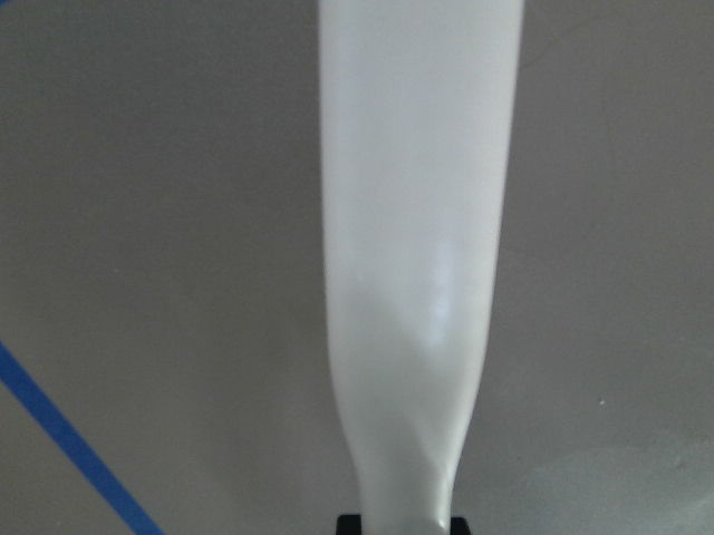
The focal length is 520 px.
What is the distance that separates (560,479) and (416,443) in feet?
0.410

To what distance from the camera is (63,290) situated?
181 millimetres

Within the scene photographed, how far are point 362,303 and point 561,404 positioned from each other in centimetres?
11.8

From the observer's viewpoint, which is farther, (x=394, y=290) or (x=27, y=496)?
(x=27, y=496)

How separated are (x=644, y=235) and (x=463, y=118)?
0.317 ft

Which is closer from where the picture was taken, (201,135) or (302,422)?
(201,135)

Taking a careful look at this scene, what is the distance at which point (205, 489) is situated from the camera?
21.5 centimetres

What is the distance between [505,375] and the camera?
0.214 m

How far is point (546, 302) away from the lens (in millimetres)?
205

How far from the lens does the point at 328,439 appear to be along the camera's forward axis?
8.43 inches

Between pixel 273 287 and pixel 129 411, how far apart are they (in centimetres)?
7.6

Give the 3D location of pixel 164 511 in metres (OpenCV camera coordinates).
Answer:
(-0.081, 0.103, 0.216)

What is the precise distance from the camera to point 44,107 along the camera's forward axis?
0.161m

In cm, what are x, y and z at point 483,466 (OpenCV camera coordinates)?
(5.5, 8.9, 22.9)

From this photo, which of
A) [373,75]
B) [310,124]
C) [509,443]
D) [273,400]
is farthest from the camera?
[509,443]

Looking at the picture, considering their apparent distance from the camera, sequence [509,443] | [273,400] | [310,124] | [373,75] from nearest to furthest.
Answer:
[373,75]
[310,124]
[273,400]
[509,443]

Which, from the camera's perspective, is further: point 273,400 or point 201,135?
point 273,400

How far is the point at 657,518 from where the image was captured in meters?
0.252

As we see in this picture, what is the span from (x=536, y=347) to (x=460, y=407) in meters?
0.062

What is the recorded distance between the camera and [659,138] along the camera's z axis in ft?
0.618

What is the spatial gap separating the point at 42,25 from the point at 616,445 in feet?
0.897

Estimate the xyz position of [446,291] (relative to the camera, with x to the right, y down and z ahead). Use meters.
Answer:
(0.027, 0.008, 0.160)

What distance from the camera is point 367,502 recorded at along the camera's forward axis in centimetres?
14.7
